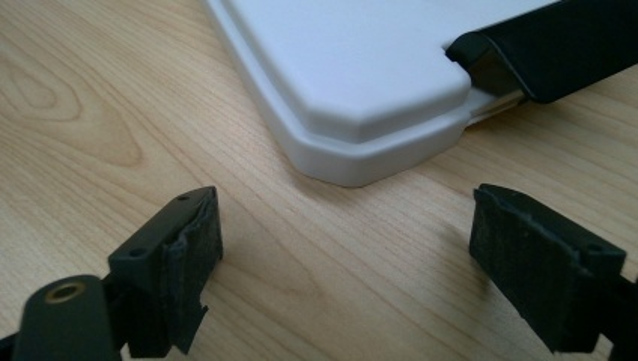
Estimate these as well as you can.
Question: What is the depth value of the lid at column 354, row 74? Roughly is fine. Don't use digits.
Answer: Ten centimetres.

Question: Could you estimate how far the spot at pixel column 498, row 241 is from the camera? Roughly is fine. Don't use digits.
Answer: Eight centimetres.

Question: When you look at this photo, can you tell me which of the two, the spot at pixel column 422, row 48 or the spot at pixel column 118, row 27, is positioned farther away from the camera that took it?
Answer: The spot at pixel column 118, row 27.

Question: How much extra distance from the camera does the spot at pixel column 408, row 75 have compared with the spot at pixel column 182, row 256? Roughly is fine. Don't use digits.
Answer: Four centimetres.

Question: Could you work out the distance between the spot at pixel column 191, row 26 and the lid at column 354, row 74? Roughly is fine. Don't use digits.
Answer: Ten centimetres.

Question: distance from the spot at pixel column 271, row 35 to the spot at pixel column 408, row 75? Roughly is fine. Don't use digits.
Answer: Five centimetres.

